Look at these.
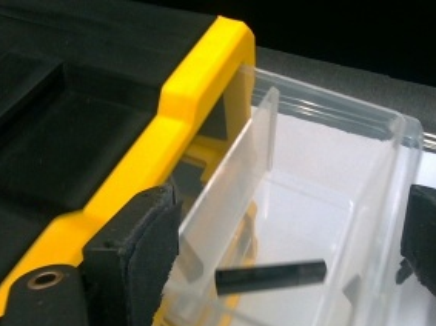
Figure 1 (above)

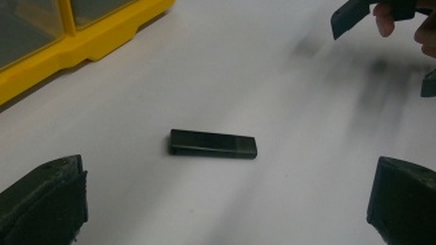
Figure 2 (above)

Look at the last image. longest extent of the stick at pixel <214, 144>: 6.3 cm
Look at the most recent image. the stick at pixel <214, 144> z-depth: 20.3 cm
